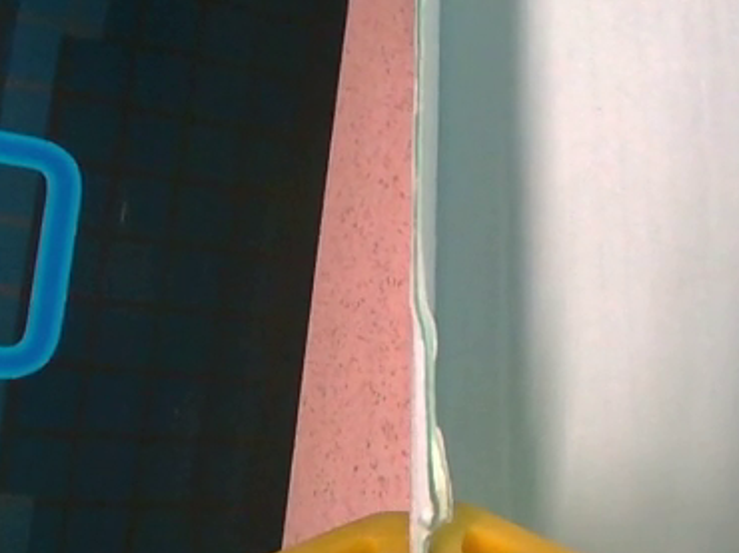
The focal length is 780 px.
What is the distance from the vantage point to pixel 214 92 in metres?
0.471

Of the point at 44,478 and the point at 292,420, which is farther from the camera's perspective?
the point at 292,420

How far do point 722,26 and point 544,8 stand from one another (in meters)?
0.038

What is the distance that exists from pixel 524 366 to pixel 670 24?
7.9 cm

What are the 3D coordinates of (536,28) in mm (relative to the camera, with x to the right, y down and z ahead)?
(34, -51, 158)

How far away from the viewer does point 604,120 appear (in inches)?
6.09

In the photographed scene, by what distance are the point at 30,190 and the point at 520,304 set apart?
0.363m

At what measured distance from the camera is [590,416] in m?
0.143

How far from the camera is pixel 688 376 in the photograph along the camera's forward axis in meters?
0.145

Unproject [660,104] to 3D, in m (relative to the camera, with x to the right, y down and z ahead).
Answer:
(0.060, -0.035, 0.156)

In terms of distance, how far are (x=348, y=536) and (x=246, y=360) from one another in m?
0.399

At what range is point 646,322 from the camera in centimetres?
14.7

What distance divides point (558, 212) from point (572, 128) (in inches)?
0.71

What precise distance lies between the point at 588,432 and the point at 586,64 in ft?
0.242

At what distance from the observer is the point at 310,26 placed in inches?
19.41

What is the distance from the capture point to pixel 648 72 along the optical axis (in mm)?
157

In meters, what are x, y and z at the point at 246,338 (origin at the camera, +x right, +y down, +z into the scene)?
(-0.073, 0.037, 0.474)

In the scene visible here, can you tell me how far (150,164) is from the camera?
457 millimetres

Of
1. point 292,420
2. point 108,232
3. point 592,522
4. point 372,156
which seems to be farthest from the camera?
point 292,420

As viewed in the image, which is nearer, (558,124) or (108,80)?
(558,124)

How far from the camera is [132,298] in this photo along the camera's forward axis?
452 millimetres

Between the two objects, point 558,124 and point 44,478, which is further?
point 44,478

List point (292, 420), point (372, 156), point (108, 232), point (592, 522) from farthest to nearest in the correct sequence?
point (292, 420) > point (108, 232) > point (372, 156) > point (592, 522)
